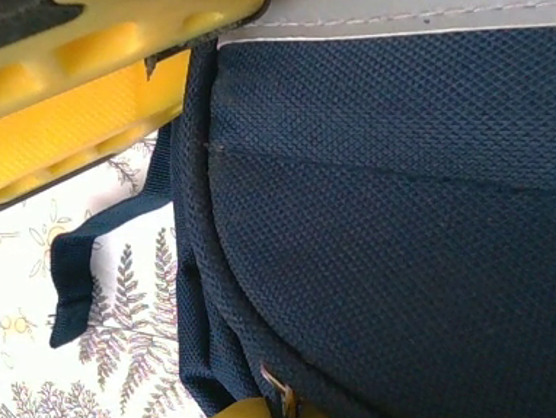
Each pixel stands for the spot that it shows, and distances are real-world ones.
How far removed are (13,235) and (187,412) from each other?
0.114 meters

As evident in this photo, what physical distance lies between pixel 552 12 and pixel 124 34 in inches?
2.03

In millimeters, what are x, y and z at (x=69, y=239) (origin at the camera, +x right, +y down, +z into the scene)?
(-85, 12, 230)

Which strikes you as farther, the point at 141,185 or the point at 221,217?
the point at 141,185

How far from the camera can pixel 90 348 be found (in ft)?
0.773

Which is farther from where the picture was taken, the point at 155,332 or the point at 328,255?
the point at 155,332

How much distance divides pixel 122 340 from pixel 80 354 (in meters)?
0.023

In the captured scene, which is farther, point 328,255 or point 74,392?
point 74,392

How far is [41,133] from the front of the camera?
0.348 feet

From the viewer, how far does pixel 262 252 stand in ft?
0.286

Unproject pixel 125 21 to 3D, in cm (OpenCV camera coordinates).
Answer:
(-1.6, -1.9, 5.9)

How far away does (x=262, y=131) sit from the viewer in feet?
0.301

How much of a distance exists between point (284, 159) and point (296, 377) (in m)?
0.033

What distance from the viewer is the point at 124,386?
0.229m

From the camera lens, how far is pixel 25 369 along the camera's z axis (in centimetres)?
24.8

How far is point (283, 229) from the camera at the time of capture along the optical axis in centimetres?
8.7

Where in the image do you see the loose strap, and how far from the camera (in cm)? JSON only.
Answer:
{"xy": [73, 273], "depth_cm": 23.2}

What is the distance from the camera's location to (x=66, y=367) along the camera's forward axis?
0.240 meters
